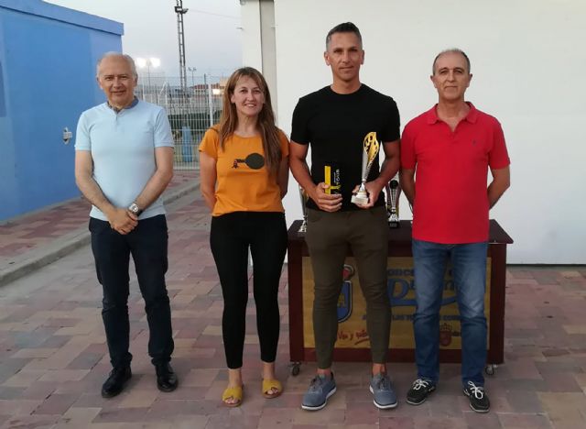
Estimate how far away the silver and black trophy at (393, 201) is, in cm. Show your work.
Edge pixels: (393, 177), (395, 228)
True size ≈ 29.8 cm
Size in the image = √((395 − 393)² + (228 − 177)²) = 51 px
Focal length ≈ 600 px
Depth = focal length × true size ÷ size in the image = 600 × 29.8 ÷ 51 = 350.6 cm
